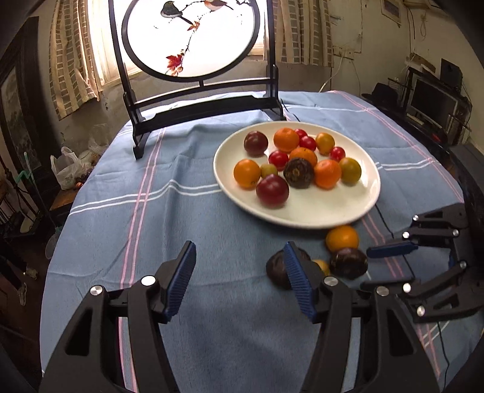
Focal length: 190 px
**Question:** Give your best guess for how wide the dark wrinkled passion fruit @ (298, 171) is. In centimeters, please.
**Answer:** 4 centimeters

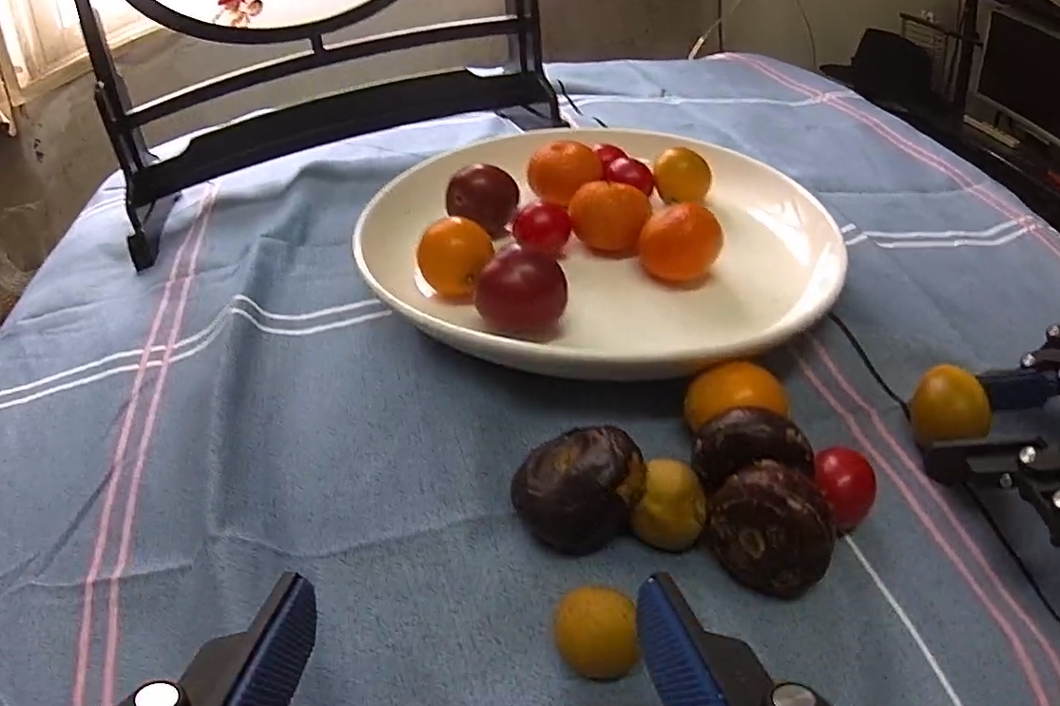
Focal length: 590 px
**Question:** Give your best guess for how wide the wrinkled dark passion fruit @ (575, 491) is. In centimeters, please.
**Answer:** 4 centimeters

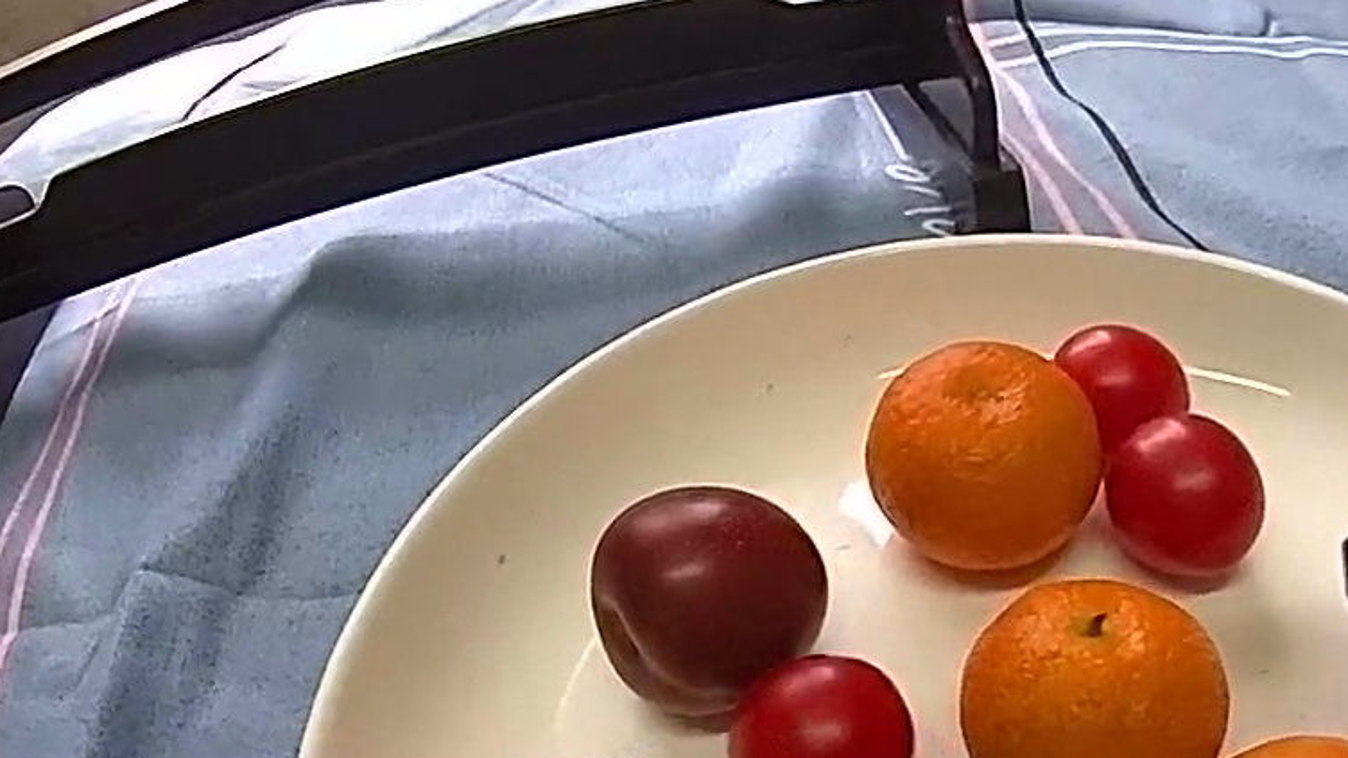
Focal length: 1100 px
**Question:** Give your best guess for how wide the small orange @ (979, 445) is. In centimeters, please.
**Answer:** 4 centimeters

